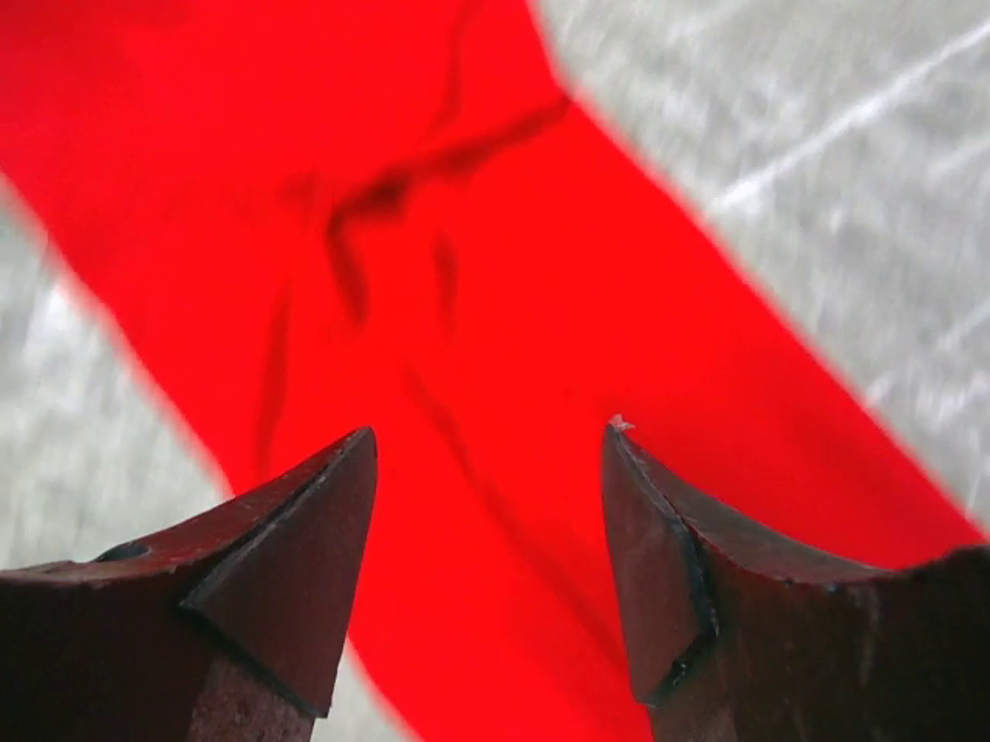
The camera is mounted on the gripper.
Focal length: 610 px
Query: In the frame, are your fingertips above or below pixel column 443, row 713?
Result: Above.
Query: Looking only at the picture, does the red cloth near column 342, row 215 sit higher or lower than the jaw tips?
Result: Higher.
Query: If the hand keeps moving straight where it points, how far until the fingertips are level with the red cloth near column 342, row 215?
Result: 149 mm.
